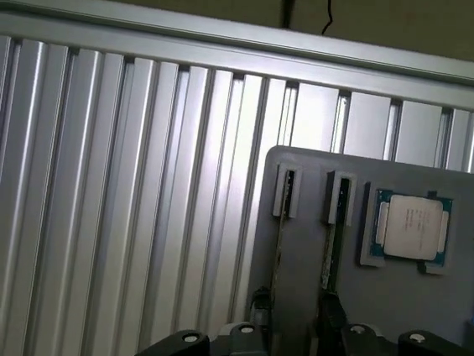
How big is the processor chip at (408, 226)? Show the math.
Actual size ≈ 5.1 cm
Edge pixels: (375, 222), (447, 231)
Size in pixels = sqrt((447 - 375)^2 + (231 - 222)^2) = 73 px
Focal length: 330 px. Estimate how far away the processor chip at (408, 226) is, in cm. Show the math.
Distance = focal length * actual size / size in pixels = 330 * 5.1 / 73 = 23.1 cm
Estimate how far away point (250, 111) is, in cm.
24.3
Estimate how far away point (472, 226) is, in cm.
23.9
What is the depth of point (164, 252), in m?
0.24
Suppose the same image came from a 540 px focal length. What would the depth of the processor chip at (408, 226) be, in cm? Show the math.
Distance = focal length * actual size / size in pixels = 540 * 5.1 / 73 = 37.7 cm
